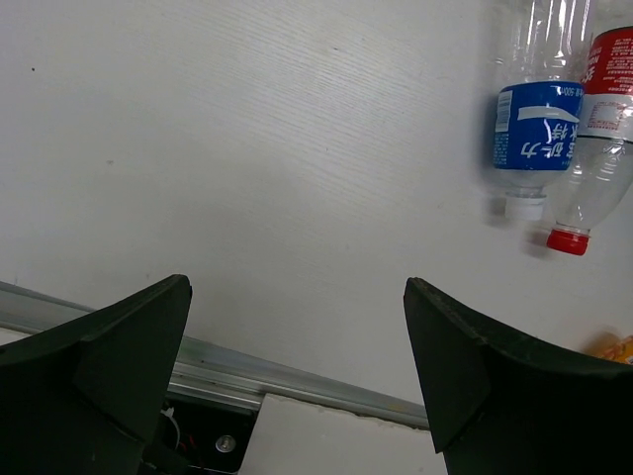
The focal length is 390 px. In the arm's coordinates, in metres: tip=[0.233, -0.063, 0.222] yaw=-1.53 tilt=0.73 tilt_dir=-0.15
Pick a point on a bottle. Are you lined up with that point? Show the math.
Bottle: at (544, 42)
Going straight down, the gripper lands at: (267, 221)
Offset right in the image: about 0.256 m
Offset up in the image: about 0.162 m
Image right, in the arm's axes = (cos(yaw), sin(yaw)) = (cos(-1.53), sin(-1.53)) = (0.041, -0.999)
Image up, in the arm's axes = (-sin(yaw), cos(yaw)) = (0.999, 0.041)
Move = offset right * image right + offset up * image up = 0.256 * (0.041, -0.999) + 0.162 * (0.999, 0.041) = (0.172, -0.249) m
New position = tip + move = (0.233, -0.063) + (0.172, -0.249) = (0.405, -0.312) m
Length of the move = sqrt(0.172^2 + (-0.249)^2) = 0.303 m
Lined up (within 0.02 m)? 0.303 >= 0.02, so no
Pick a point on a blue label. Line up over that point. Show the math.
Blue label: at (537, 113)
Going straight down, the gripper lands at: (267, 221)
Offset right in the image: about 0.212 m
Offset up in the image: about 0.089 m
Image right, in the arm's axes = (cos(yaw), sin(yaw)) = (cos(-1.53), sin(-1.53)) = (0.041, -0.999)
Image up, in the arm's axes = (-sin(yaw), cos(yaw)) = (0.999, 0.041)
Move = offset right * image right + offset up * image up = 0.212 * (0.041, -0.999) + 0.089 * (0.999, 0.041) = (0.098, -0.208) m
New position = tip + move = (0.233, -0.063) + (0.098, -0.208) = (0.331, -0.271) m
Length of the move = sqrt(0.098^2 + (-0.208)^2) = 0.230 m
Lined up before the move (within 0.02 m)? 0.230 >= 0.02, so no
